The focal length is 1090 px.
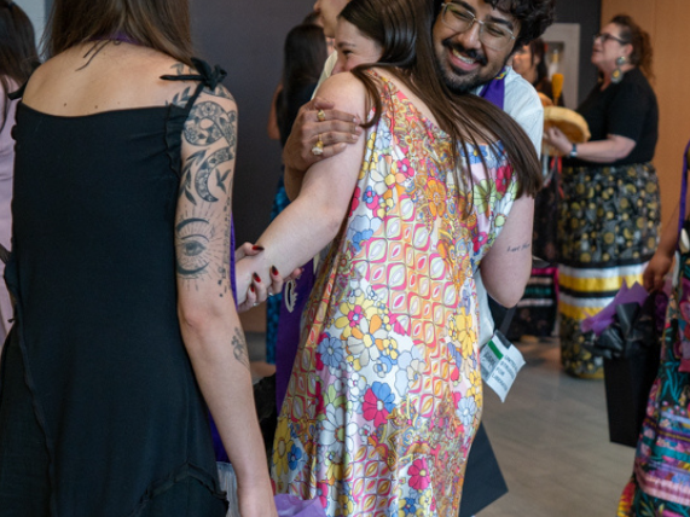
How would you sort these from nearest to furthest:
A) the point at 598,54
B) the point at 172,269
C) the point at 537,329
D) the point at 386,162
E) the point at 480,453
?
the point at 172,269 < the point at 386,162 < the point at 480,453 < the point at 598,54 < the point at 537,329

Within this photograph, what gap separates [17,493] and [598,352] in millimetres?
1890

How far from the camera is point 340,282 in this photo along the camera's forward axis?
6.05ft

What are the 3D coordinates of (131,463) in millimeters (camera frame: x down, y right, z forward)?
(270, -281, 1473)

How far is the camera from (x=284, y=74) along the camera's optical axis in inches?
192

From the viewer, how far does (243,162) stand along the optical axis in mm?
8135

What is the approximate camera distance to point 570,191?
5419 millimetres

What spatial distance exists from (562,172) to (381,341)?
3933mm

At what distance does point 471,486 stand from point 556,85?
3.81m

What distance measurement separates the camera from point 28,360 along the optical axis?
151cm

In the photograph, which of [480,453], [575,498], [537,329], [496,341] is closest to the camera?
[496,341]

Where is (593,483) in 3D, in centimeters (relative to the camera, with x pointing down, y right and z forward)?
(84, 92, 399)

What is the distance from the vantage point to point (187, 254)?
1.44m

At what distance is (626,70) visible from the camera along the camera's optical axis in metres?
5.25

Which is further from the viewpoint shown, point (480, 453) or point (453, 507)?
point (480, 453)

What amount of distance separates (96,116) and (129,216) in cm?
13

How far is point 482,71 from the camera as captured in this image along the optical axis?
2.14m

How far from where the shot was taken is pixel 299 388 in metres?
1.90

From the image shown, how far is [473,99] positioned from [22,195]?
33.5 inches

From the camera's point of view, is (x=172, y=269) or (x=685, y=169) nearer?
(x=172, y=269)

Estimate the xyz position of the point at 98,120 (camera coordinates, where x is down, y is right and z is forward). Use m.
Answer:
(-0.18, -0.31, 1.42)

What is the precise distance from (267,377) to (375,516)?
1.67 ft

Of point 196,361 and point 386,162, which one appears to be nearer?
point 196,361
